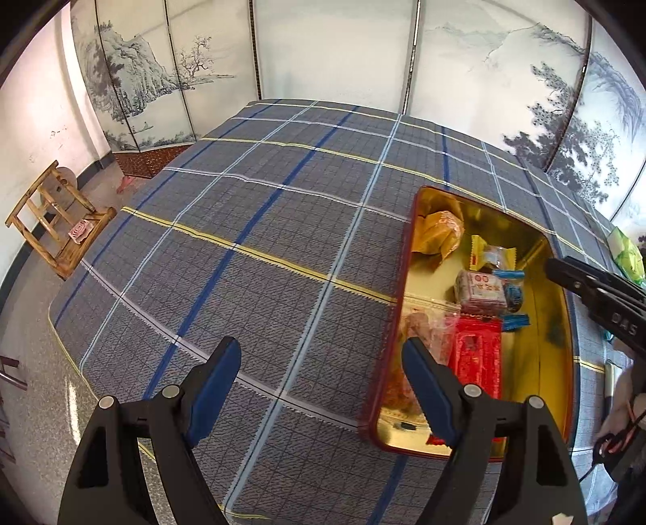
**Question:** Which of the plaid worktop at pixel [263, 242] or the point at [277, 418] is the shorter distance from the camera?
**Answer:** point at [277, 418]

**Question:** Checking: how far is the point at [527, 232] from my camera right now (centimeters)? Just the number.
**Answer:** 21.0

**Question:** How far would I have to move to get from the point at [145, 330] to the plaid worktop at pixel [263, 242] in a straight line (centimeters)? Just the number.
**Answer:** 14.9

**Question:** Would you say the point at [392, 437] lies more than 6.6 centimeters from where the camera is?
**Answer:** yes

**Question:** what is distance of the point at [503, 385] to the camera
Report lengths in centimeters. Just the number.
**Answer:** 16.1

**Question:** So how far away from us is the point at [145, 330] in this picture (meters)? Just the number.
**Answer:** 0.189

